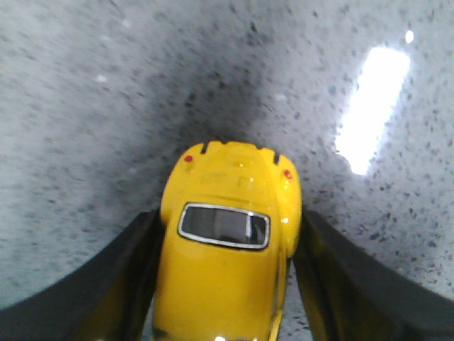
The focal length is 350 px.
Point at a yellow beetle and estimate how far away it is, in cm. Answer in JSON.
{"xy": [230, 207], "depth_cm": 10.1}
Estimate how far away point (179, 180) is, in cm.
11.4
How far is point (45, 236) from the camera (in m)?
0.154
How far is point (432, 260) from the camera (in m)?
0.129
